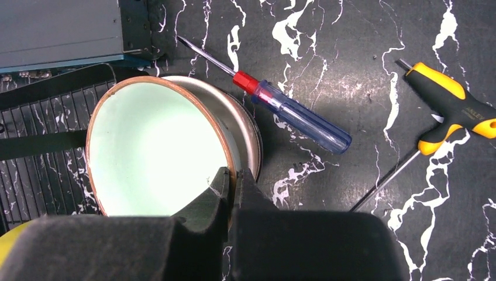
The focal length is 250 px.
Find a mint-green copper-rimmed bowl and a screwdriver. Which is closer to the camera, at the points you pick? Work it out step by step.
Mint-green copper-rimmed bowl: at (161, 144), depth ≈ 18.9 cm
Screwdriver: at (333, 139), depth ≈ 21.6 cm
Comparison: 18.9 < 21.6
Closer: mint-green copper-rimmed bowl
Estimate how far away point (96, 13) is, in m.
0.239
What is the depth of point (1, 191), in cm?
38.2
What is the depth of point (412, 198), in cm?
22.0
